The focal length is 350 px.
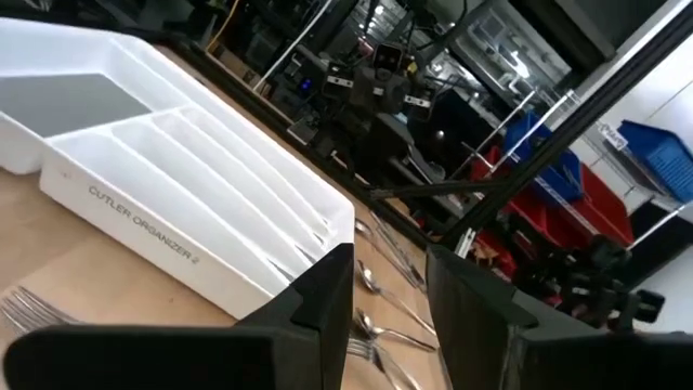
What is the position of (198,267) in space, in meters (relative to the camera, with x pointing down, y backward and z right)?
(0.051, -0.264, -0.114)

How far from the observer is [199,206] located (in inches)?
12.18

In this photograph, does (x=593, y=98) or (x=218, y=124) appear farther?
(x=593, y=98)

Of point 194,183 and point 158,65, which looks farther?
point 158,65

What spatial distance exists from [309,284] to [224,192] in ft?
1.068

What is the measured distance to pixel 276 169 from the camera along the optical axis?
53.3cm

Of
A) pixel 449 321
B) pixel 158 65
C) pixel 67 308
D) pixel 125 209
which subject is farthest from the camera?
pixel 158 65

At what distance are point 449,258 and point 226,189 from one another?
32.6 cm

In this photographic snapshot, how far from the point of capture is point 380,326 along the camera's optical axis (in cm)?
41.8

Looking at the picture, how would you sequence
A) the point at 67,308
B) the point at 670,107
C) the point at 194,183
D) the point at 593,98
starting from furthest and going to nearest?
the point at 670,107 → the point at 593,98 → the point at 194,183 → the point at 67,308

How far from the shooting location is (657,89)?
1874 mm

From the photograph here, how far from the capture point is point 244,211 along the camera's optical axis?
37.8 centimetres

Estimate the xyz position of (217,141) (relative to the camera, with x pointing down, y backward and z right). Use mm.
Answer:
(-75, -452, -171)

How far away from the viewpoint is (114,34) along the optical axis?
1.427 feet

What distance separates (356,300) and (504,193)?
472mm

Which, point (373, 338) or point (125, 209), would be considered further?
point (373, 338)

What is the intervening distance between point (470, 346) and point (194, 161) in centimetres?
35.4

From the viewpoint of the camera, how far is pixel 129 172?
297mm

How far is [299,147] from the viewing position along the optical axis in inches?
28.57

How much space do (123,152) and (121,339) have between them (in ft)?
1.031

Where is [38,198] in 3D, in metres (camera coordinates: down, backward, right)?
(0.000, -0.246, -0.221)

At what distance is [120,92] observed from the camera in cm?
41.2

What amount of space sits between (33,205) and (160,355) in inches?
11.26
